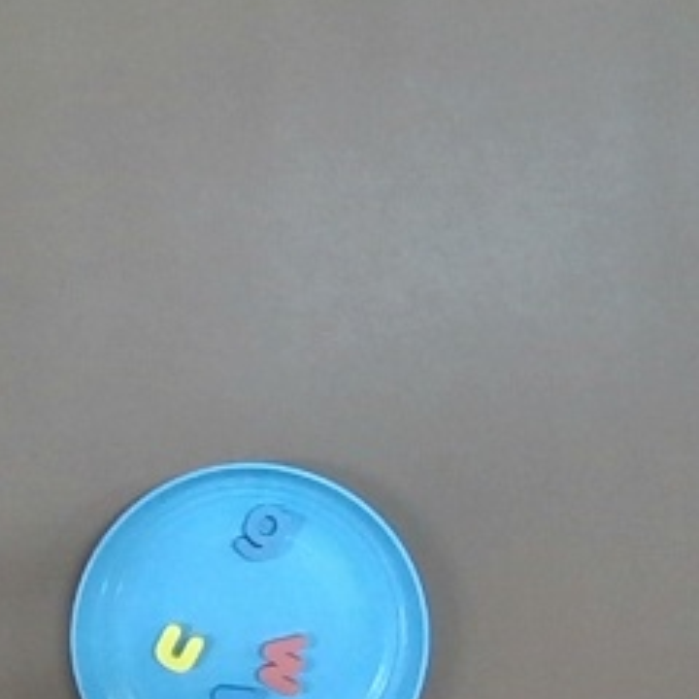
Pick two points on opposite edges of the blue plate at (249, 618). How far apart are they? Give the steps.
Actual size ≈ 19.7 cm
Opposite edges: (71, 637), (426, 637)
Apparent size = 426 − 71 = 355 px
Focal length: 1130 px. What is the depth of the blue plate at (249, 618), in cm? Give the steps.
Depth = focal length × actual size / apparent size = 1130 × 19.7 / 355 = 62.7 cm
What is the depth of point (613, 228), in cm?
62.8
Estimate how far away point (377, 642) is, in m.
0.64
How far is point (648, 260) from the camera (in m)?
0.63
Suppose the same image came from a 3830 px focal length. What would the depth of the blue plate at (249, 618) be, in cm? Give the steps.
Depth = focal length × actual size / apparent size = 3830 × 19.7 / 355 = 212.5 cm
